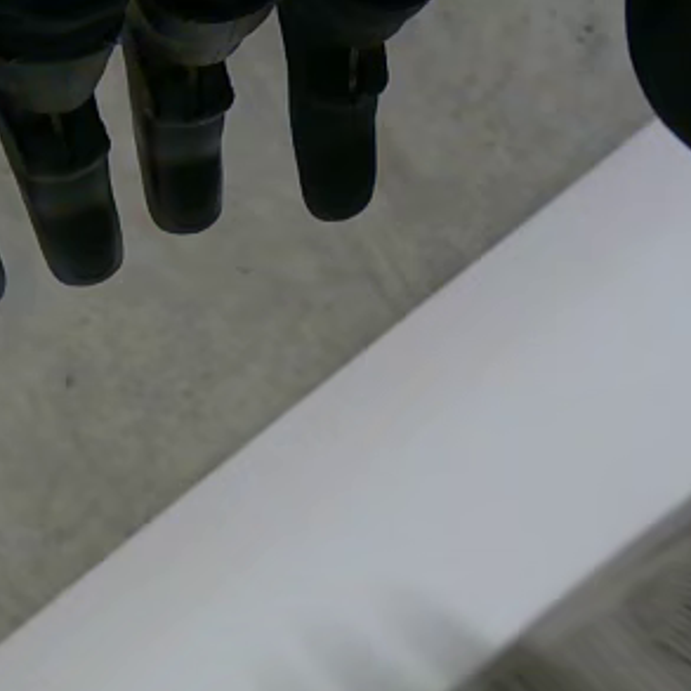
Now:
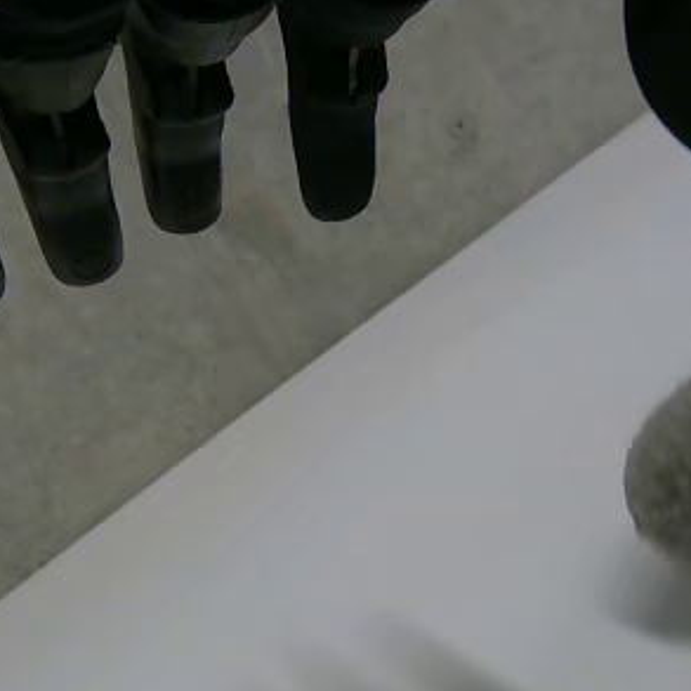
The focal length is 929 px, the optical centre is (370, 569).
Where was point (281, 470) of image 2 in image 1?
[416, 412]
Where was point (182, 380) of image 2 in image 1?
[291, 320]
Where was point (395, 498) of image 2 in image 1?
[572, 438]
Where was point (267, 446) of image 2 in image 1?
[393, 388]
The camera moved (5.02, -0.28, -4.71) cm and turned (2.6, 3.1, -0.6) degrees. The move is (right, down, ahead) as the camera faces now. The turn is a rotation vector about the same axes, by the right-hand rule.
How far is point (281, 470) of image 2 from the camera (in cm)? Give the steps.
In image 1: (416, 412)
Lens distortion: small
With the camera's turn undone = (416, 412) rotated by (-2.6, -3.1, 0.6) degrees = (367, 455)
Disparity in x = 367 - 281 = 86 px
Pixels from centre = 367 - 370 = -3 px
Depth = (focal length × move right - pixels from centre × move ahead) / disparity = (929 × 5.02 - (-3) × (-4.71)) / 86 = (4663.58 - 14.13) / 86 = 4649.45 / 86 = 54.1 cm
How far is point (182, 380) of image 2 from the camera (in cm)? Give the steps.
In image 1: (291, 320)
Lens distortion: small
With the camera's turn undone = (291, 320) rotated by (-2.6, -3.1, 0.6) degrees = (244, 362)
Disparity in x = 244 - 182 = 62 px
Pixels from centre = 244 - 370 = -126 px
Depth = (focal length × move right - pixels from centre × move ahead) / disparity = (929 × 5.02 - (-126) × (-4.71)) / 62 = (4663.58 - 593.46) / 62 = 4070.12 / 62 = 65.6 cm
